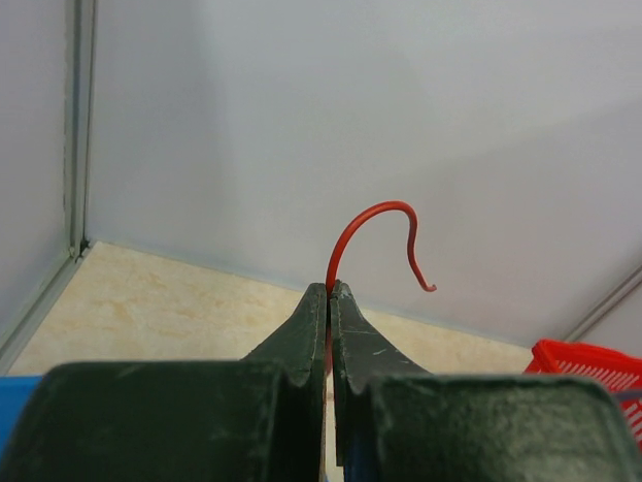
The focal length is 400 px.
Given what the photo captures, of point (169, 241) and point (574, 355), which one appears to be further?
point (169, 241)

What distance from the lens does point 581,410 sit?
0.101 ft

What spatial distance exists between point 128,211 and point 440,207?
61.9cm

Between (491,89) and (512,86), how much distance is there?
1.43 inches

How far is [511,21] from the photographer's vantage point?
608 millimetres

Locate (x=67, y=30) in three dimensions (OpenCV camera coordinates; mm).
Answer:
(-360, -299, 572)

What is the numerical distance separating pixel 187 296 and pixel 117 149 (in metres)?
0.297

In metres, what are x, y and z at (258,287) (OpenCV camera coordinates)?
(-0.135, 0.100, 0.872)

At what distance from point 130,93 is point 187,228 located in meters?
0.273

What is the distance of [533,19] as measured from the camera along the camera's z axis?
60.7 cm

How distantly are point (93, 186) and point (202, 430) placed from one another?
84.5cm

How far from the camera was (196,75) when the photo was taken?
2.116 ft

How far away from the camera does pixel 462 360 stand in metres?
0.924

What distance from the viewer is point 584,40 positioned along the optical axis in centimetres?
62.7

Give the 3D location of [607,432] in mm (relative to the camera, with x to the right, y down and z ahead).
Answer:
(22, 15, 30)

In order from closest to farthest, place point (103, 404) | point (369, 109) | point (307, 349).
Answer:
point (103, 404) < point (307, 349) < point (369, 109)

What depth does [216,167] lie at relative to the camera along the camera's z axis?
2.437ft

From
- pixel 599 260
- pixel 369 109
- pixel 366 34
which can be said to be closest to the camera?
pixel 366 34

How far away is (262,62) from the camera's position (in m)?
0.636

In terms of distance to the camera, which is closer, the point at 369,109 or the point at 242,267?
the point at 369,109

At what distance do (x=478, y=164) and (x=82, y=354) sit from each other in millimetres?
750

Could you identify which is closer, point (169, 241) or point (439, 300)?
point (169, 241)

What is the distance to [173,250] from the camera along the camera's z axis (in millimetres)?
850
